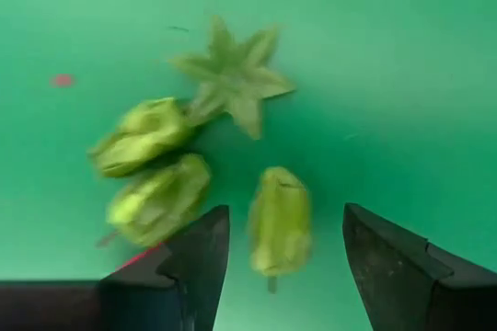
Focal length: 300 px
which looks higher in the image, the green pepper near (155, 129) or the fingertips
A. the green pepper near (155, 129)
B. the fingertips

A

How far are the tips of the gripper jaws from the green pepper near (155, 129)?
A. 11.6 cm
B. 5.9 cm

B

